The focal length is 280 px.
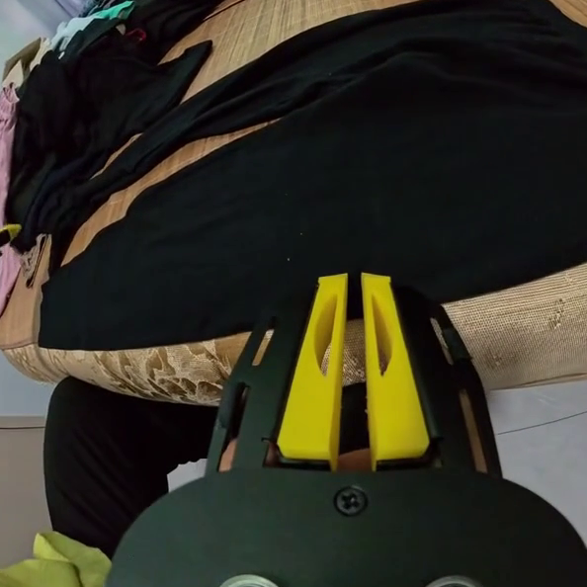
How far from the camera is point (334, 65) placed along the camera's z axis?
0.830ft

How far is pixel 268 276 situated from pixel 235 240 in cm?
5.5

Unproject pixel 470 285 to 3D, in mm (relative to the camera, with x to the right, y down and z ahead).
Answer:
(118, -6, 158)

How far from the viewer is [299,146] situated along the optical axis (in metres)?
0.248

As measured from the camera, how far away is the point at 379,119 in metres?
0.209

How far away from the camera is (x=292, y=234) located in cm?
23.1

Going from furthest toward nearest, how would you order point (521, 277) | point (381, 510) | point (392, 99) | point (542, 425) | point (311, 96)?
point (542, 425) → point (311, 96) → point (392, 99) → point (521, 277) → point (381, 510)

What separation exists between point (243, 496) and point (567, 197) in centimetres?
25.7

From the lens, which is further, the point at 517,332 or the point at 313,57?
the point at 313,57

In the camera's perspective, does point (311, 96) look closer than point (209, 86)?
Yes

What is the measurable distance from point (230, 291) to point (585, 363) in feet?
1.066

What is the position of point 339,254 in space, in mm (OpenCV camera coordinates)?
(35, -30, 207)

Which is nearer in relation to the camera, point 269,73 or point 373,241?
point 373,241

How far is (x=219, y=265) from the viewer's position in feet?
0.860

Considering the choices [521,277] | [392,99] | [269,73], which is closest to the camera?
[521,277]

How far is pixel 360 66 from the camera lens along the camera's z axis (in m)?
0.223

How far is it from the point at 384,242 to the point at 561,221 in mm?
139

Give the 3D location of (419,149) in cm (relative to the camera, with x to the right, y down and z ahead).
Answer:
(9.8, -11.9, 19.0)

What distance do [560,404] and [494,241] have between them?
0.782 m

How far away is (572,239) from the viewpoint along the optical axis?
125mm

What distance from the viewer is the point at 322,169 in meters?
0.230

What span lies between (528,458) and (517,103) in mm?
872

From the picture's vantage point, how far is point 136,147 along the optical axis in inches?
15.87
